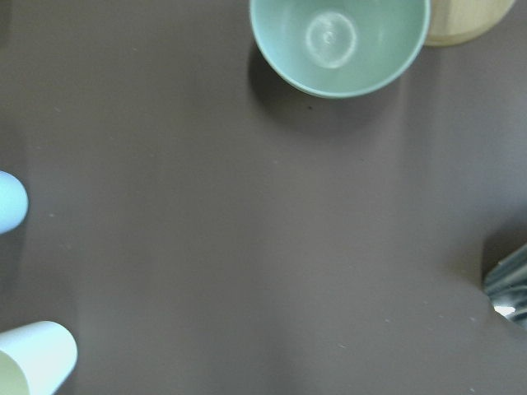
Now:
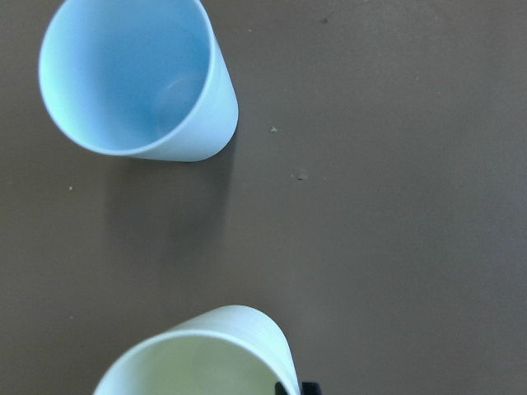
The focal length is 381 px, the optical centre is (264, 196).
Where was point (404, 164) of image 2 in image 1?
[126, 244]
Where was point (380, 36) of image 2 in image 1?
[118, 163]
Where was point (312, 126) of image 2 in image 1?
[74, 215]
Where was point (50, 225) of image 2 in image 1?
out of view
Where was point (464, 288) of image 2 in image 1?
[152, 318]
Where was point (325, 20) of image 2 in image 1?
[86, 148]
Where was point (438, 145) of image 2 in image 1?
[146, 234]
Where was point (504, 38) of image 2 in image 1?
[188, 173]
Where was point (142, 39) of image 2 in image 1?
out of view
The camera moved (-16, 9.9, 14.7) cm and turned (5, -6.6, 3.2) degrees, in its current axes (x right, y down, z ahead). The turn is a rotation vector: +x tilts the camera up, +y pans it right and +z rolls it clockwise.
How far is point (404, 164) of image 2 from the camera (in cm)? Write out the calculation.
Match in image 1: (126, 244)
Lens distortion: small
Without the rotation = (126, 244) rotated by (-5, 6.6, -3.2) degrees = (176, 282)
Disparity in x = 176 - 404 = -228 px
Pixels from centre = 176 - 264 = -88 px
Depth = (focal length * move right - pixels from centre * move ahead) / disparity = (381 * (-16) - (-88) * 14.7) / (-228) = (-6096 - (-1293.6)) / (-228) = -4802.4 / (-228) = 21.1 cm
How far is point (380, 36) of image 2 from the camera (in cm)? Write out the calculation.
Match in image 1: (118, 163)
Lens distortion: small
Without the rotation = (118, 163) rotated by (-5, 6.6, -3.2) degrees = (166, 204)
Disparity in x = 166 - 380 = -214 px
Pixels from centre = 166 - 264 = -98 px
Depth = (focal length * move right - pixels from centre * move ahead) / disparity = (381 * (-16) - (-98) * 14.7) / (-214) = (-6096 - (-1440.6)) / (-214) = -4655.4 / (-214) = 21.8 cm
